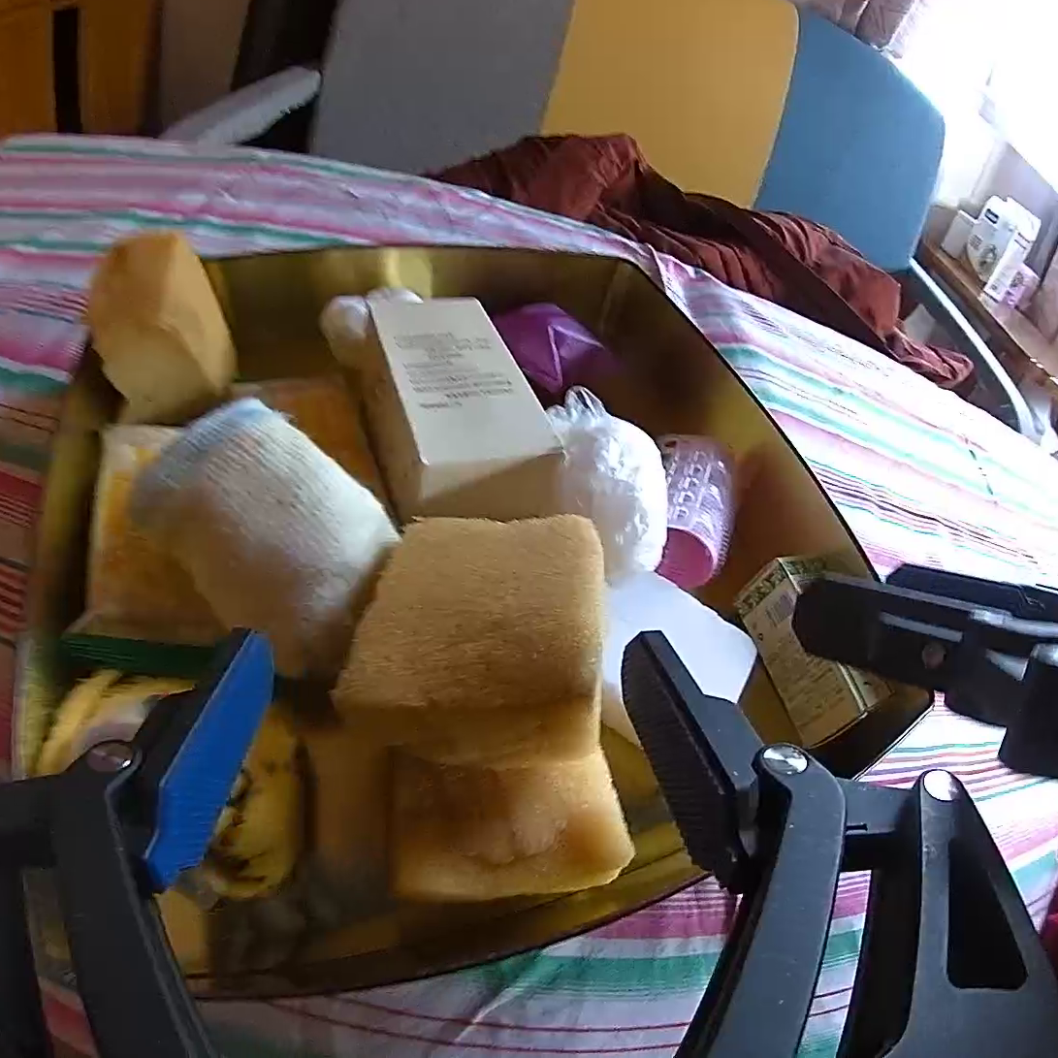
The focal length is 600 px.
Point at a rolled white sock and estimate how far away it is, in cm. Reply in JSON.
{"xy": [265, 516], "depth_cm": 14.8}
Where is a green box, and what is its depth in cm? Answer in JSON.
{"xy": [808, 652], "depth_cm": 18.1}
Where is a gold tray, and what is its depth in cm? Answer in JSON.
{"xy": [701, 351], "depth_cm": 26.9}
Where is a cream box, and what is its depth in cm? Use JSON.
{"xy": [459, 400], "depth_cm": 20.4}
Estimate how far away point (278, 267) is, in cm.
26.6
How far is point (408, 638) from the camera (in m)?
0.129
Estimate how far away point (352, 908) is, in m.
0.132
